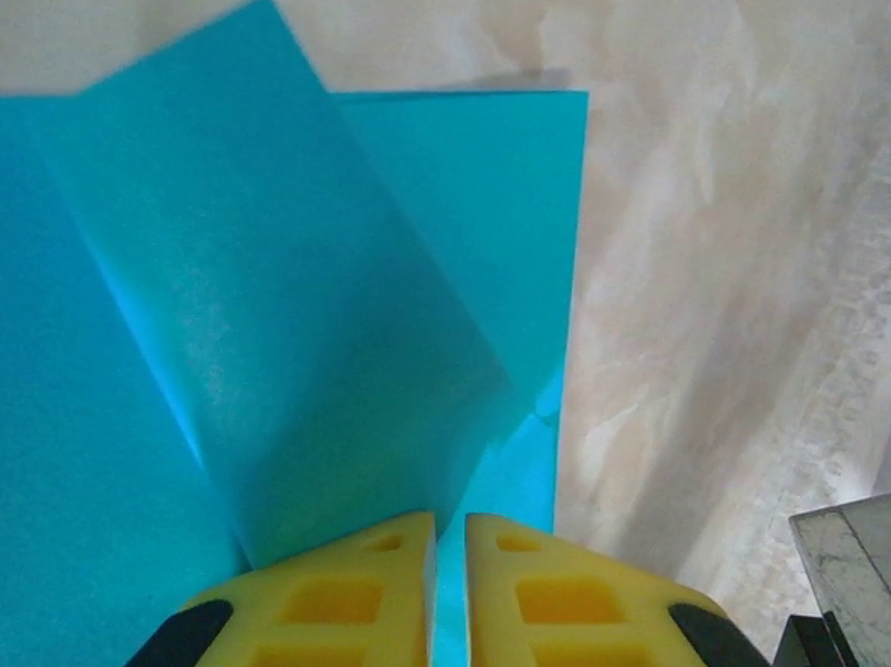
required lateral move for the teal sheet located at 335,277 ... Left.
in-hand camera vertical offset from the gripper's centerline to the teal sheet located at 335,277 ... 4.6cm up.
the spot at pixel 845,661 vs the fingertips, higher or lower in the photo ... Lower.
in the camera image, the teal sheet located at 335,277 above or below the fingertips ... Above.
